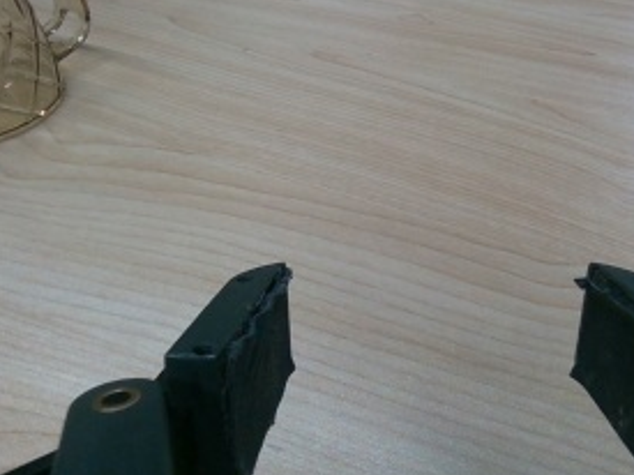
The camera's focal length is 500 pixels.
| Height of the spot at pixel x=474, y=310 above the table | 0.0 centimetres |
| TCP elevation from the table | 5.0 centimetres |
